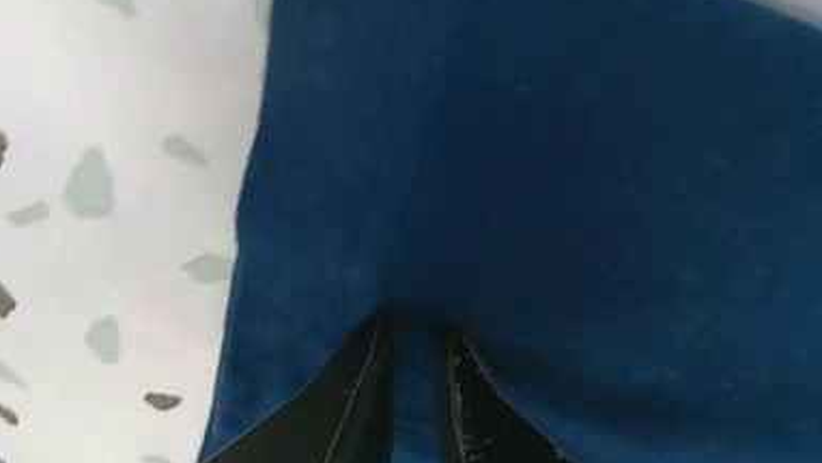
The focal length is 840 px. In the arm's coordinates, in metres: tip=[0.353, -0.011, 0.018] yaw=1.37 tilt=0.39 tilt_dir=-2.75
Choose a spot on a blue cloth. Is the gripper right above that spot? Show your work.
Blue cloth: at (773, 268)
Where the gripper would land: (415, 334)
Offset right in the image ≈ 0.057 m
Offset up in the image ≈ 0.022 m
Image right, in the arm's axes = (cos(yaw), sin(yaw)) = (cos(1.37), sin(1.37)) = (0.199, 0.980)
Image up, in the arm's axes = (-sin(yaw), cos(yaw)) = (-0.980, 0.199)
Move = offset right × image right + offset up × image up = 0.057 × (0.199, 0.980) + 0.022 × (-0.980, 0.199) = (-0.010, 0.060) m
Target = tip + move = (0.353, -0.011) + (-0.010, 0.060) = (0.343, 0.049) m
Distance to move = √((-0.010)² + 0.060²) = 0.061 m
Lined up (within 0.02 m)? 0.061 ≥ 0.02, so no
